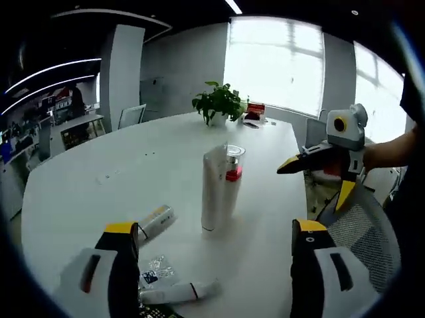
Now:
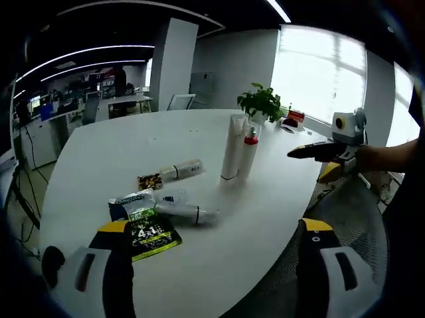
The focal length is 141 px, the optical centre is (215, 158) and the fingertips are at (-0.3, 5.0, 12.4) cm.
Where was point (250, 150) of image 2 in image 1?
[234, 187]
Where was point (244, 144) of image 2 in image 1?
[226, 182]
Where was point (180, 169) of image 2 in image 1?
[147, 227]
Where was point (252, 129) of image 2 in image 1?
[233, 159]
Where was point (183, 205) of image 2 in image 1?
[172, 288]
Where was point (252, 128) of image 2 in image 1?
[233, 158]
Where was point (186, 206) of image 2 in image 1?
[176, 288]
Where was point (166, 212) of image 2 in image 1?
[157, 303]
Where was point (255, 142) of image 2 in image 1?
[239, 176]
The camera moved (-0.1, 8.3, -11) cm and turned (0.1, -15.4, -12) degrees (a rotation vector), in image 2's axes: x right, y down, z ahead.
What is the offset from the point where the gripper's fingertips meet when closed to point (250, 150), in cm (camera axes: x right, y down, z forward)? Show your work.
Same point in image 1: (234, 187)
Lens distortion: small
Corrected for the turn = (234, 187) rotated by (-0.1, 15.4, 12) degrees = (268, 197)
Shift in y = 197 − 150 = 47 px
Pixels from centre = 197 − 158 = 39 px
Depth = (focal length × move down − pixels from centre × move ahead) ÷ shift = (141 × 8.3 − 39 × (-11)) ÷ 47 = (1170.3 − (-429)) ÷ 47 = 1599.3 ÷ 47 = 34.0 cm
Right of the camera ≈ 8.7 cm
Down from the camera ≈ -1.9 cm
Offset = (right, down, depth) − fingertips = (8.7, -1.9, 34.0) − (-0.3, 5.0, 12.4) = (9.0, -6.9, 21.6) cm
Between the fingers? no
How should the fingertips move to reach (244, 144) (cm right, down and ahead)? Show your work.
Same point in image 1: (226, 182)
Lens distortion: small
Corrected for the turn = (226, 182) rotated by (-0.1, 15.4, 12) degrees = (260, 190)
Shift in y = 190 − 144 = 46 px
Pixels from centre = 190 − 158 = 32 px
Depth = (focal length × move down − pixels from centre × move ahead) ÷ shift = (141 × 8.3 − 32 × (-11)) ÷ 46 = (1170.3 − (-352)) ÷ 46 = 1522.3 ÷ 46 = 33.1 cm
Right of the camera ≈ 7.0 cm
Down from the camera ≈ -3.3 cm
Offset = (right, down, depth) − fingertips = (7.0, -3.3, 33.1) − (-0.3, 5.0, 12.4) = (7.3, -8.3, 20.7) cm
Between the fingers? no
